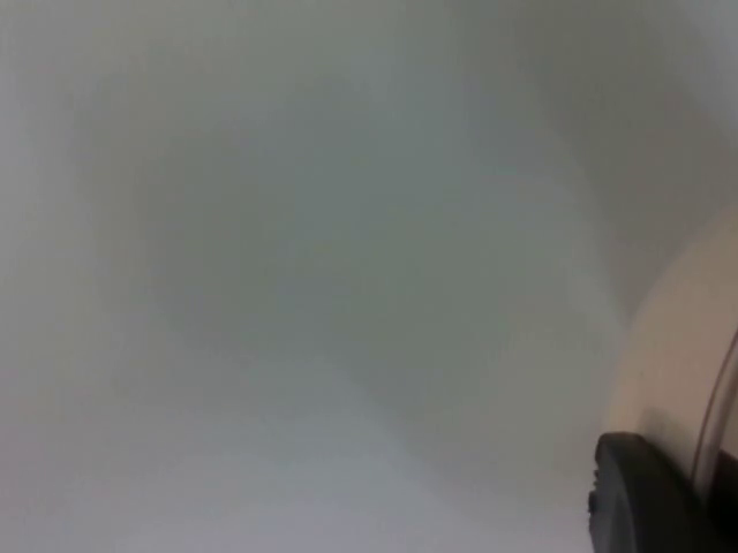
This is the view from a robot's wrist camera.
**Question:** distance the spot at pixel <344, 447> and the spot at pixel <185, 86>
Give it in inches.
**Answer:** 5.1

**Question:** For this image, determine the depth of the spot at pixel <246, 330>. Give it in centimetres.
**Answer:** 23.4

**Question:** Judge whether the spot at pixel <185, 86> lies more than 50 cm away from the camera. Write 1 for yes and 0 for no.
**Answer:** 0

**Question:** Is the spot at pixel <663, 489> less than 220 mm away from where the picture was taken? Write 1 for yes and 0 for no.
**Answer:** 1

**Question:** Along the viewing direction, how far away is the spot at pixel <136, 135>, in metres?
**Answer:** 0.231

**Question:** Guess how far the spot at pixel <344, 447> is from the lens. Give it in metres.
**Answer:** 0.236

